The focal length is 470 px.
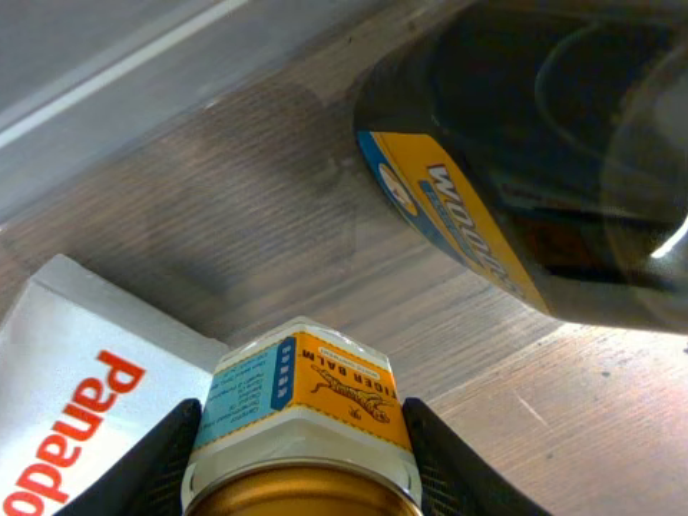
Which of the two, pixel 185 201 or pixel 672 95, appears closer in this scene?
pixel 672 95

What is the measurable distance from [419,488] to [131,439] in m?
0.07

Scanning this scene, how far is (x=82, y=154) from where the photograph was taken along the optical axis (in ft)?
0.37

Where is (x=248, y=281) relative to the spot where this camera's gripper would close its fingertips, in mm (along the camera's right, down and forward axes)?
(-18, -27, 36)

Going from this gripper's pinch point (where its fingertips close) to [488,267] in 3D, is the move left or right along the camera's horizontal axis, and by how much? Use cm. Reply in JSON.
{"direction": "right", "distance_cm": 3.1}

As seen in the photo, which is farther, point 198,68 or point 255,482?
point 198,68

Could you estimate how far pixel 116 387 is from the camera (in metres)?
0.11

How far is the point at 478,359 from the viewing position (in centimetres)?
15.3

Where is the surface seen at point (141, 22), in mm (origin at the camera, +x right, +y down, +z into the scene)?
(-49, -57, 108)

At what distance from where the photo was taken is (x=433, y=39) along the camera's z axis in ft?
0.23

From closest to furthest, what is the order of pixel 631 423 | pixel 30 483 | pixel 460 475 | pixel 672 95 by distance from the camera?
pixel 672 95 < pixel 460 475 < pixel 30 483 < pixel 631 423

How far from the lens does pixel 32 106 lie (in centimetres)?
10.7

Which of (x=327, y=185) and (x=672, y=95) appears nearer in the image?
(x=672, y=95)

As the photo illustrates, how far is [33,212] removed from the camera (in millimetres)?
114

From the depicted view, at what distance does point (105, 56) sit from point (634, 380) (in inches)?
7.54

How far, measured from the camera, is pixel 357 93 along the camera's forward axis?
0.399 ft

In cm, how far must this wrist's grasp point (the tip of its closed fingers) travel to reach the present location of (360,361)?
1.7

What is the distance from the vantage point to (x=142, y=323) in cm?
11.2

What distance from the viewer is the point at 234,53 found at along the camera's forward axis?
0.373 ft

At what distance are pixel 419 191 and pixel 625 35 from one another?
1.58 inches

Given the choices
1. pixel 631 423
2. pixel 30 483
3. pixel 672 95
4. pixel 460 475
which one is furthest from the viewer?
pixel 631 423

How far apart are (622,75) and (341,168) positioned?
86 mm

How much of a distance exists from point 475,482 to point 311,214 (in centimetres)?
8.2

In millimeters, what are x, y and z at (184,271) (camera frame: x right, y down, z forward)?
(-44, 4, 126)

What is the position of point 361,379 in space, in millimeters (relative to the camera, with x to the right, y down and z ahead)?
(3, 24, 91)

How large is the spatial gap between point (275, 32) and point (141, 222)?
60 millimetres

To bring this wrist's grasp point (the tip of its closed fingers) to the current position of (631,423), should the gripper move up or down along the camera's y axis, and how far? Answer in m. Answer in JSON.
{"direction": "down", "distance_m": 0.025}
